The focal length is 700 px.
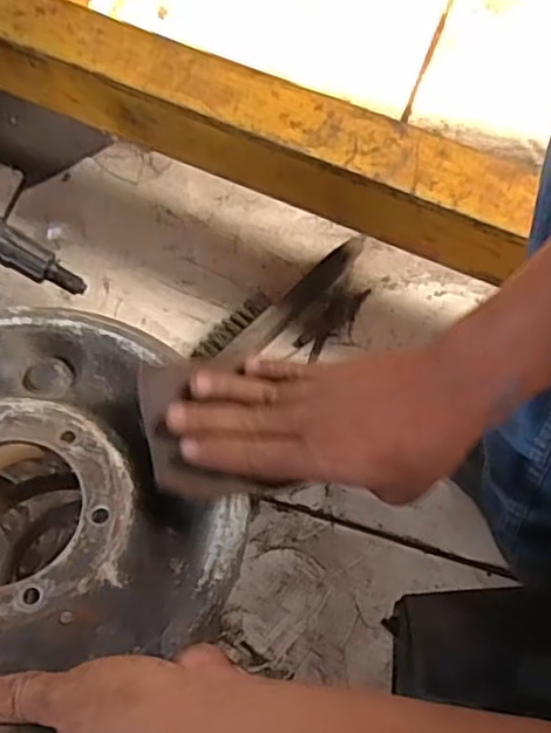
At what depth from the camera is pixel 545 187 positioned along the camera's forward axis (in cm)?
50.6

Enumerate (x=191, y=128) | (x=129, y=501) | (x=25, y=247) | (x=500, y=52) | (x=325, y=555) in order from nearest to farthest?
(x=129, y=501)
(x=25, y=247)
(x=325, y=555)
(x=191, y=128)
(x=500, y=52)

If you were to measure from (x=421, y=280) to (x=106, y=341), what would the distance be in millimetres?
450

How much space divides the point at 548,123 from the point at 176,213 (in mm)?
441

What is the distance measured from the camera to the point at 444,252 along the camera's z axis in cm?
68.1

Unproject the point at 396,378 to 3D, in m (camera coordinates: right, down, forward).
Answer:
(0.064, 0.011, 0.371)

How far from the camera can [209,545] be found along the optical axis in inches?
14.58

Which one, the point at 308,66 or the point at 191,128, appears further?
the point at 308,66

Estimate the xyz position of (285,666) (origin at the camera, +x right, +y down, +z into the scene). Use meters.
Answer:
(0.009, 0.289, 0.620)

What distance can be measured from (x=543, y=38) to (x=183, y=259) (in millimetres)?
517

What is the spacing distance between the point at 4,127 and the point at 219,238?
0.31 m

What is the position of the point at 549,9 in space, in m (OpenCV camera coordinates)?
(0.343, -0.413, 0.983)

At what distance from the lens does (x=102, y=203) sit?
90.9 centimetres

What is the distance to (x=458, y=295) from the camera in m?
0.80

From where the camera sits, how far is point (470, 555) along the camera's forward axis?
0.65 metres

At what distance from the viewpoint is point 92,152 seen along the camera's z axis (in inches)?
36.95

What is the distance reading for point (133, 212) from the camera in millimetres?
901

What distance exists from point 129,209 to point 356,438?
0.61m

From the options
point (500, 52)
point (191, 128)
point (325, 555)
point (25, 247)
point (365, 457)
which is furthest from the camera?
point (500, 52)

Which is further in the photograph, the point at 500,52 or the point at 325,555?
the point at 500,52

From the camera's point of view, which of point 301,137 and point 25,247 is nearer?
point 25,247

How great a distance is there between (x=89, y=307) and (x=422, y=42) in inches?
20.74

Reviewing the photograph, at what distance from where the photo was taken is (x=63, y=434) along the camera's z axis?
1.411 ft
